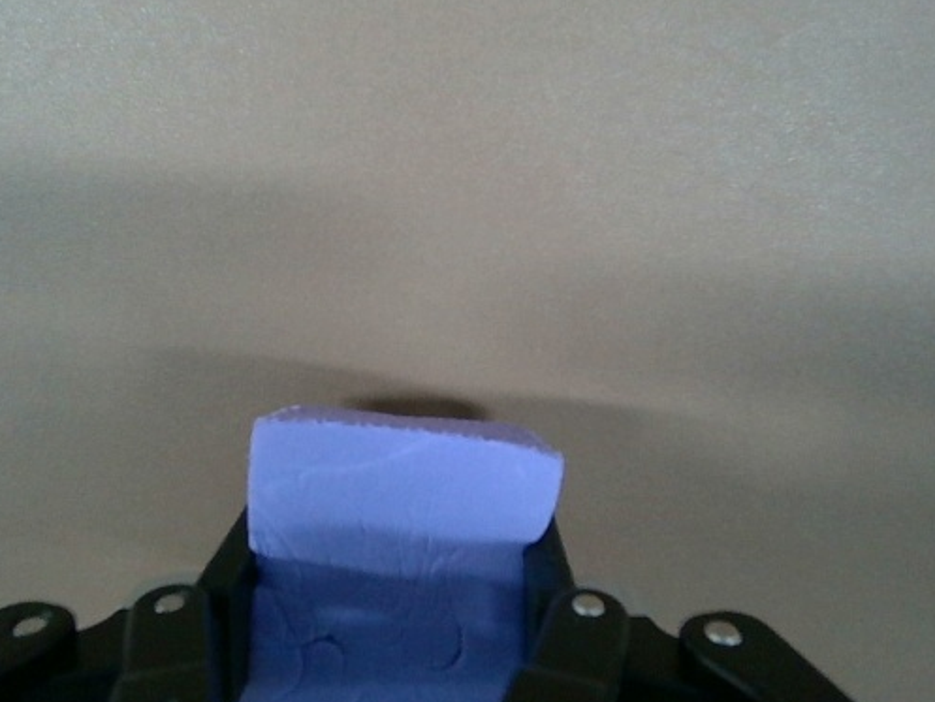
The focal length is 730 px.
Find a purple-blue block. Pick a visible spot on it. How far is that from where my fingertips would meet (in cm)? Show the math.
Where the fingertips would meet: at (398, 562), depth ≈ 16.4 cm
Purple-blue block: at (394, 524), depth ≈ 12.9 cm
Forward = object depth - fingertip depth = 12.9 - 16.4 = -3.5 cm
Right of the fingertips ≈ 0.1 cm
Down from the fingertips ≈ -2.0 cm
Total distance = √(forward² + right² + down²) = √((-3.5)² + 0.1² + (-2.0)²) = 4.0 cm
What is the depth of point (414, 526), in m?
0.129
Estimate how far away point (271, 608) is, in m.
0.127
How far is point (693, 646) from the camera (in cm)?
10.5
